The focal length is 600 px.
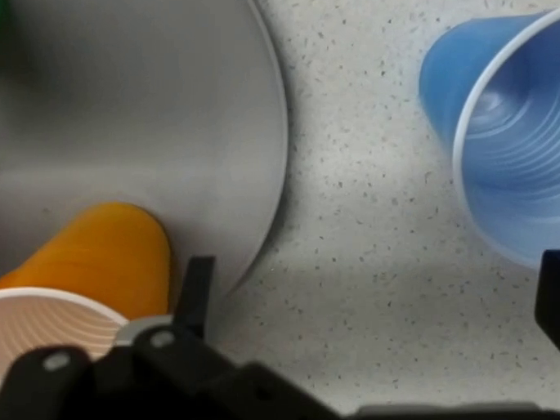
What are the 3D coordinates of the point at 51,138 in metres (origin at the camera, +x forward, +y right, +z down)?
(0.303, -0.117, -0.036)

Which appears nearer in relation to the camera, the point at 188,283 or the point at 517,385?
the point at 188,283

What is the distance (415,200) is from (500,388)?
0.134 meters

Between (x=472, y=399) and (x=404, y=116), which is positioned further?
(x=472, y=399)

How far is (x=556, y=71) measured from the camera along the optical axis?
0.895ft

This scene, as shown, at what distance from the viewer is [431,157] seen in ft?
1.022

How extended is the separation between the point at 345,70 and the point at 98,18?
12.1 centimetres

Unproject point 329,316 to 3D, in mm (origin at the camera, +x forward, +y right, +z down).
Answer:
(345, 28, 61)

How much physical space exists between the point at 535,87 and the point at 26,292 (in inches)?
9.63

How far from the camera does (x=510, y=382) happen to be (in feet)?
1.182

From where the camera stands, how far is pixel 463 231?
32.7cm

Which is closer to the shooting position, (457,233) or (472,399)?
(457,233)

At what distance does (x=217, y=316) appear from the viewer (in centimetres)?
34.5

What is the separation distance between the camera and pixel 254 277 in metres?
0.336

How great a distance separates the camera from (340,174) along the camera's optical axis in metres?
0.314

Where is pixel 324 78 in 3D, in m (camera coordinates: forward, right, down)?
(0.297, 0.022, -0.065)

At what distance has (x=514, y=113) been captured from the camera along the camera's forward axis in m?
0.300

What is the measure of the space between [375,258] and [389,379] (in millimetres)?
81

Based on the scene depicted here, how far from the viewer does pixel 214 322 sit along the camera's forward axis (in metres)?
0.346

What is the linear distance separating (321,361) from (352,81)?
16.5 cm

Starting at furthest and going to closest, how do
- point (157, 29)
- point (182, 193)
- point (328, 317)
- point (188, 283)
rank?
point (328, 317) > point (182, 193) > point (157, 29) > point (188, 283)

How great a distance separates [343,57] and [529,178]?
103mm

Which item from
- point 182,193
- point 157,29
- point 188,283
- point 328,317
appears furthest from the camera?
point 328,317
